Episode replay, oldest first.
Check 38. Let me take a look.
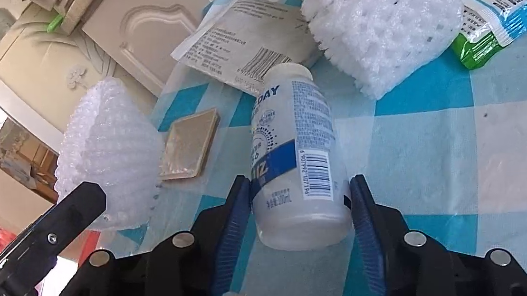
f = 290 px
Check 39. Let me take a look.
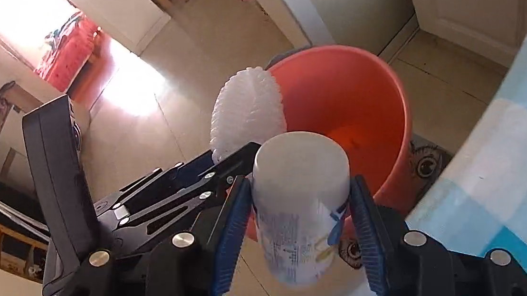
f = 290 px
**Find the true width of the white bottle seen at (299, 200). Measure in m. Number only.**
0.033

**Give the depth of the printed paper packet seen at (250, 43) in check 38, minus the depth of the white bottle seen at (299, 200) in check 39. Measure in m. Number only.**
0.121

